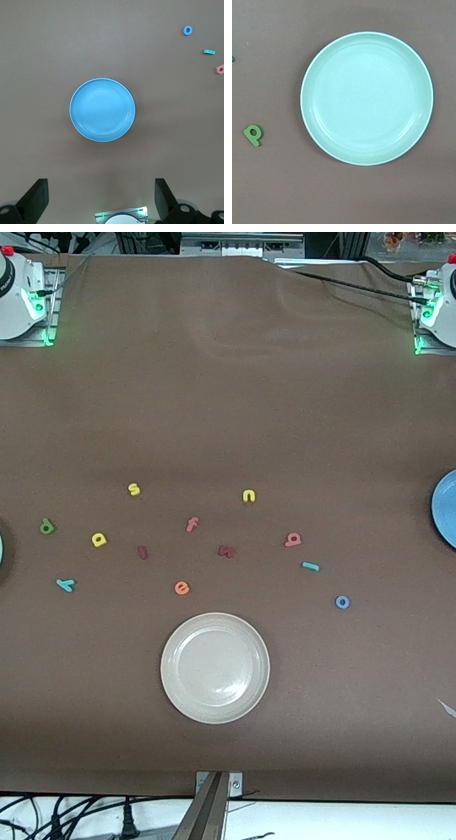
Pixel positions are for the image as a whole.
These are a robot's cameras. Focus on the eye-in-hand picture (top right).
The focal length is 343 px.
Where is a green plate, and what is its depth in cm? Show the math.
Location: (367, 99)
Endpoints: (366, 32), (366, 166)
Apparent size = 166 - 32 = 134 px
Physical size ≈ 19.9 cm
Depth = focal length · physical size / apparent size = 343 · 19.9 / 134 = 50.9 cm
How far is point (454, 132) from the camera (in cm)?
55.0
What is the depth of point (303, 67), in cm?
51.9
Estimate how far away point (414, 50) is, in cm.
51.6
